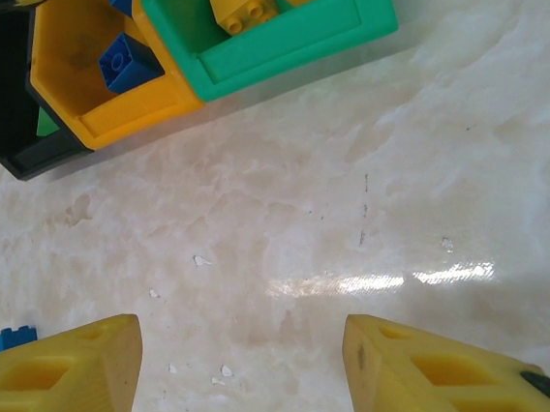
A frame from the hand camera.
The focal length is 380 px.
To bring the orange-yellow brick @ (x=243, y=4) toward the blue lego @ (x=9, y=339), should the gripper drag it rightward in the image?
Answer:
No.
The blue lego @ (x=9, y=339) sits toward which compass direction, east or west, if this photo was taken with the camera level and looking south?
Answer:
East.
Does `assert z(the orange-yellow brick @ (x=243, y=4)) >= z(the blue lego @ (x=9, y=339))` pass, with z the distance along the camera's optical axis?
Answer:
No.
